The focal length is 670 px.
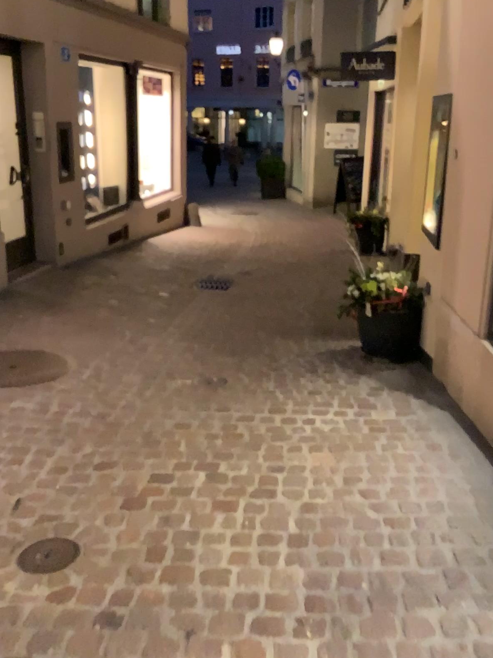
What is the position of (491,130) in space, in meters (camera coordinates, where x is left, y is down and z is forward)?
(-1.20, -0.97, 3.22)

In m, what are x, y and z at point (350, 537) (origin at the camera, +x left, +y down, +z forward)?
(-0.36, 0.72, 2.35)

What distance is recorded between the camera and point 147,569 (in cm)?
222

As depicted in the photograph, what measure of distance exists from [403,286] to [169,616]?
9.27 ft

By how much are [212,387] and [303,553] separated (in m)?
1.73

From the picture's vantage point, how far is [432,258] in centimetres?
423

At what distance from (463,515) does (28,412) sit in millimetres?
2203

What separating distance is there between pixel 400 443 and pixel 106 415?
1483 mm

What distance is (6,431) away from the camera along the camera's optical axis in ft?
10.8

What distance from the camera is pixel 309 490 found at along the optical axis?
8.81 feet

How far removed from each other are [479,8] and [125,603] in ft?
10.1

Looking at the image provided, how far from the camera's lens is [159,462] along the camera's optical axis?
2968 millimetres

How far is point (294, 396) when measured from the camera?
12.2 feet

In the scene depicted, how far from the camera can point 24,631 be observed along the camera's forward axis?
1954mm

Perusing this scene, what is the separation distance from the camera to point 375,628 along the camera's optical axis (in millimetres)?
1914

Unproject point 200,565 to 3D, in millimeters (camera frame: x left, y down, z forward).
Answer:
(150, 769, 2231)

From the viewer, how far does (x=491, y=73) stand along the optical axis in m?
3.21
